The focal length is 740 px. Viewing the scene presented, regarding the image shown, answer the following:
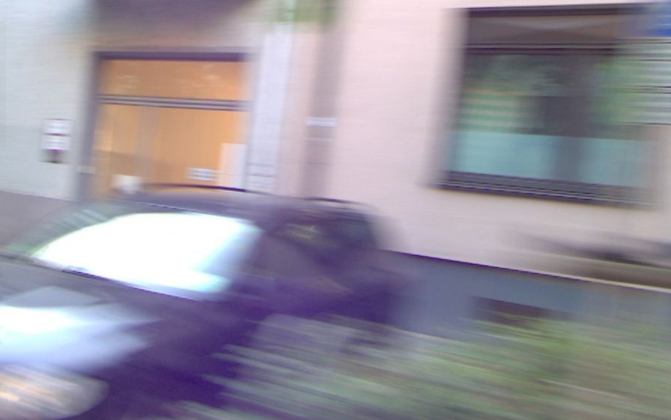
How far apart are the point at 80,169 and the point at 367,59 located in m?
4.76

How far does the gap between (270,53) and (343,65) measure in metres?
1.09

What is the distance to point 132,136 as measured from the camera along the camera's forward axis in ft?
39.8

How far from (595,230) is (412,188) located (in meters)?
1.93

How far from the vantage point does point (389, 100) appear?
8835 mm

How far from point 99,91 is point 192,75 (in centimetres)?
280

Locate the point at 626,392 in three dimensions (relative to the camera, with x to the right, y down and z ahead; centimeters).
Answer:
(139, 85, 383)

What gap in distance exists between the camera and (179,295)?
3.86 m

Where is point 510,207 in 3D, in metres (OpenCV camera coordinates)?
(1.83, -0.02, 8.27)

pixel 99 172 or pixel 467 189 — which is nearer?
pixel 467 189

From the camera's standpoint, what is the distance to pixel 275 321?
14.1ft

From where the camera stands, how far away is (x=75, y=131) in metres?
10.9

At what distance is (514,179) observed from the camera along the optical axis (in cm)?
844

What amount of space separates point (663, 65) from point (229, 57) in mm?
5973

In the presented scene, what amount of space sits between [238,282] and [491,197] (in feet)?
16.0

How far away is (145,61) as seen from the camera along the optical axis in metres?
10.8

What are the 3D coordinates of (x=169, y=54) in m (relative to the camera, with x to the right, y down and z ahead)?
(-2.35, -2.11, 10.28)

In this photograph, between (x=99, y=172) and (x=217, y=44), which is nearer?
(x=217, y=44)

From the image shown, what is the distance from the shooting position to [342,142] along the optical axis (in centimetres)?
907

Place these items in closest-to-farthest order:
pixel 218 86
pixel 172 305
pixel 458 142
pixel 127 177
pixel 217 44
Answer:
1. pixel 172 305
2. pixel 458 142
3. pixel 217 44
4. pixel 127 177
5. pixel 218 86

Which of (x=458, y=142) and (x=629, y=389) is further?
(x=458, y=142)

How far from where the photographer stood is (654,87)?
17.9ft

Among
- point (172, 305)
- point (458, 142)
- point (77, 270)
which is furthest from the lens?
point (458, 142)
